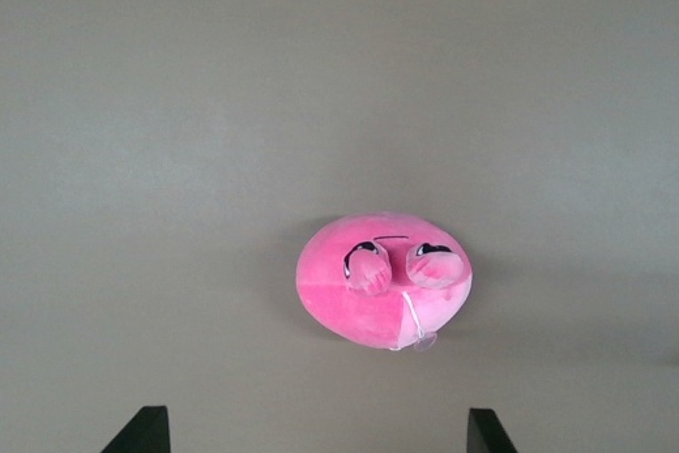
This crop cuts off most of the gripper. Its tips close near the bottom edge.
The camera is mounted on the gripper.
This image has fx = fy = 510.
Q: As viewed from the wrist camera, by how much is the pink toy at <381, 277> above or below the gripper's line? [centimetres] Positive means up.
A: 1.2
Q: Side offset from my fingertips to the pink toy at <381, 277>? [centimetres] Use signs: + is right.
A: 3.7
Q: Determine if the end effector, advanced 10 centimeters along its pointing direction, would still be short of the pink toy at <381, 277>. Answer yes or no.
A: yes
